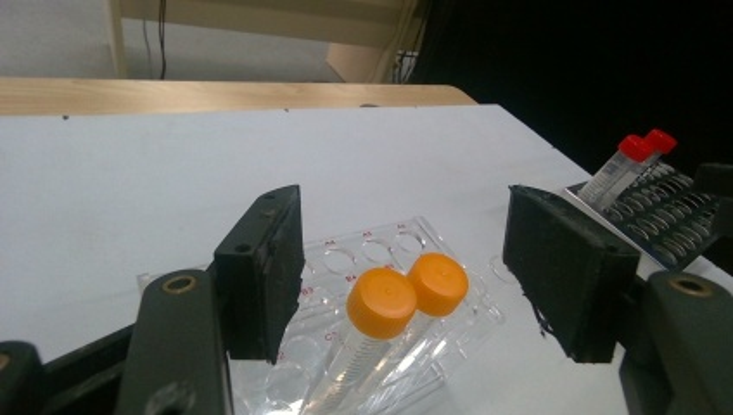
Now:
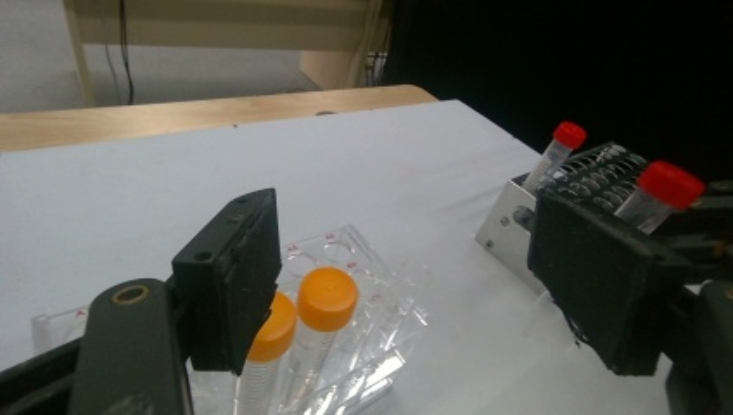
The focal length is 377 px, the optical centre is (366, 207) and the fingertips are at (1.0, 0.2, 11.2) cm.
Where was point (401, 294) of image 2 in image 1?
[474, 289]
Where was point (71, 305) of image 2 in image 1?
[140, 270]
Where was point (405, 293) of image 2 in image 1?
[477, 288]
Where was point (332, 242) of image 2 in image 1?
[403, 232]
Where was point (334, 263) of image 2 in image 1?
[407, 252]
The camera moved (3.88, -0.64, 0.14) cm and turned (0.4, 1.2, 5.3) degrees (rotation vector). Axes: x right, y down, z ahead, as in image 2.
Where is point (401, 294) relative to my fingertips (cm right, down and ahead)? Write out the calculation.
In image 1: (474, 289)
Lens distortion: small
Without the rotation = (474, 289) rotated by (-0.4, -1.2, -5.3) degrees = (473, 281)
Shift in x = 473 - 401 = 72 px
Pixels from centre = 473 - 366 = 107 px
Depth = (focal length * move right - pixels from centre * move ahead) / shift = (377 * 3.88 - 107 * 0.14) / 72 = (1462.76 - 14.98) / 72 = 1447.78 / 72 = 20.1 cm
Right of the camera = (x - centre x) * depth / focal length = (401 - 366) * 20.1 / 377 = 1.9 cm
Down from the camera = (y - centre y) * depth / focal length = (294 - 207) * 20.1 / 377 = 4.6 cm
From the fingertips = (right, down, depth) - fingertips = (1.9, 4.6, 20.1) - (1.0, 0.2, 11.2) = (0.9, 4.4, 8.9) cm
Is that point where the fingertips would close? no
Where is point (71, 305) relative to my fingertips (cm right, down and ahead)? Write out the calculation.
In image 1: (140, 270)
Lens distortion: small
Without the rotation = (140, 270) rotated by (-0.4, -1.2, -5.3) degrees = (136, 295)
Shift in x = 136 - 71 = 65 px
Pixels from centre = 136 - 366 = -230 px
Depth = (focal length * move right - pixels from centre * move ahead) / shift = (377 * 3.88 - (-230) * 0.14) / 65 = (1462.76 - (-32.2)) / 65 = 1494.96 / 65 = 23.0 cm
Right of the camera ≈ -18.2 cm
Down from the camera ≈ 6.0 cm
From the fingertips = (right, down, depth) - fingertips = (-18.2, 6.0, 23.0) - (1.0, 0.2, 11.2) = (-19.2, 5.8, 11.8) cm
Is that point where the fingertips would close? no
